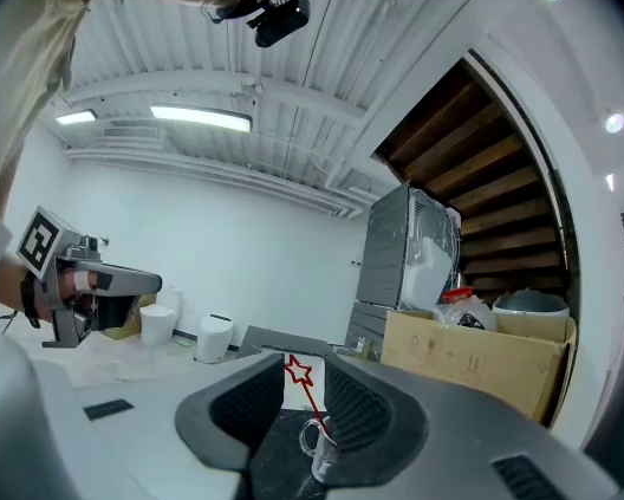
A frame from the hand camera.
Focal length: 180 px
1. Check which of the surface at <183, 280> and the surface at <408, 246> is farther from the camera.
I'd go with the surface at <183, 280>.
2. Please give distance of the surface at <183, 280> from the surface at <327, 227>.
I get 8.2 ft.
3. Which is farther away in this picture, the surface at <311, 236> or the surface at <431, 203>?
It would be the surface at <311, 236>.
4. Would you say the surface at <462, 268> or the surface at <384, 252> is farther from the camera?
The farther one is the surface at <462, 268>.
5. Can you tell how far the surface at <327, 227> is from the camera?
It's about 10.2 ft away.
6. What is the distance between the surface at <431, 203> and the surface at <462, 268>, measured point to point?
Approximately 4.8 ft.
